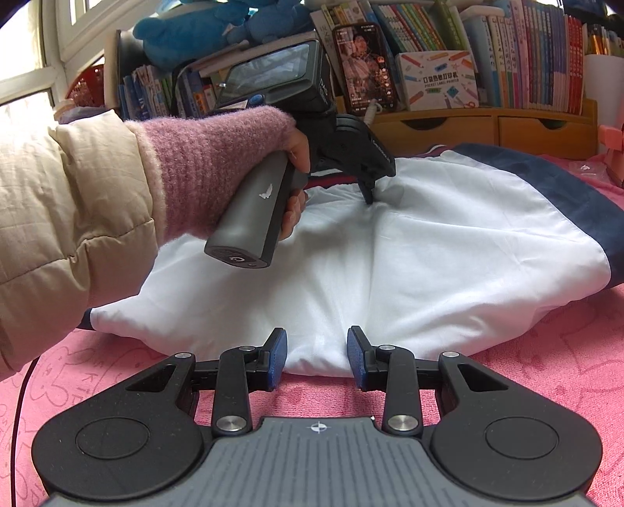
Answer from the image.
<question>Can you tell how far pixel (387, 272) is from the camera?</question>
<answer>Close to 19.1 centimeters.</answer>
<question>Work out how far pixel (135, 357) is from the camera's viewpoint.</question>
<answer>Pixel (135, 357) sits about 19.4 centimeters away.</answer>
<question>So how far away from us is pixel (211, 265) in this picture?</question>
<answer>Approximately 22.0 centimeters.</answer>
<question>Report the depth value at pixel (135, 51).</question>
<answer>Around 34.2 centimeters.</answer>
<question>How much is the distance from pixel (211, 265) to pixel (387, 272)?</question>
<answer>Roughly 13.3 centimeters.</answer>
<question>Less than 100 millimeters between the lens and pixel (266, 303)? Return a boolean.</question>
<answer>false</answer>
